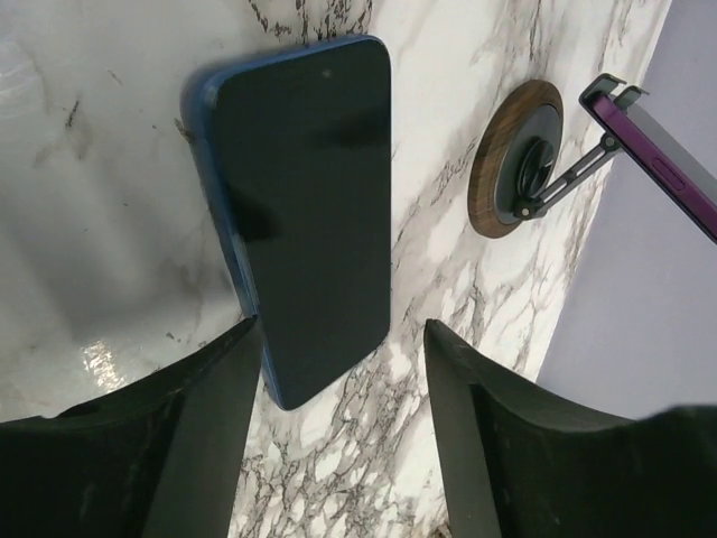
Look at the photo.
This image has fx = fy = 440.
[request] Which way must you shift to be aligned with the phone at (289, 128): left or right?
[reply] left
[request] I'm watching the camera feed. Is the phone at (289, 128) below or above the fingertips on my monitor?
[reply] above
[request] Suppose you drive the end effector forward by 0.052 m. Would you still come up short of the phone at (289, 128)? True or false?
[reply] false
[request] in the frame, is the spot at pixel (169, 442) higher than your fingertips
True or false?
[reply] false
